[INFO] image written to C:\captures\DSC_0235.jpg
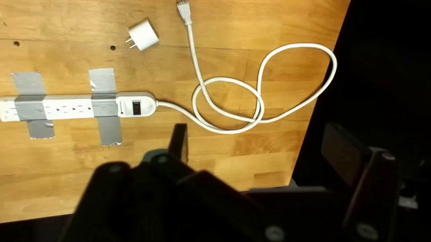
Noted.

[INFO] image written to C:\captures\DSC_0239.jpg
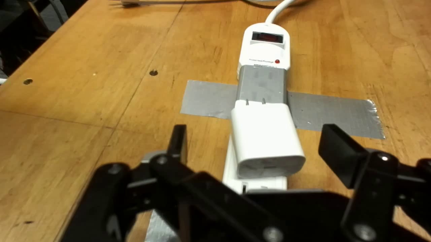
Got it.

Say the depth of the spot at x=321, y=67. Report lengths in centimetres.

28.1

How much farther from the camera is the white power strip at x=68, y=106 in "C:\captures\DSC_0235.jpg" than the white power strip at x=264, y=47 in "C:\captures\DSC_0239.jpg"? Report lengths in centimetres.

24.4

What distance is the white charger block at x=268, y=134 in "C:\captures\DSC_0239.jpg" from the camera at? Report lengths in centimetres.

16.8

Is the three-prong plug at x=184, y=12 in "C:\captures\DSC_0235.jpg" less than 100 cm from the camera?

Yep

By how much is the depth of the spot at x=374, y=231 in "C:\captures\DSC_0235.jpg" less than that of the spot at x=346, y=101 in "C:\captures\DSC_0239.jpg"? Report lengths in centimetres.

18.2

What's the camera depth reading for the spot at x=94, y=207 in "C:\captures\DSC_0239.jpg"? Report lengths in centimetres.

8.2

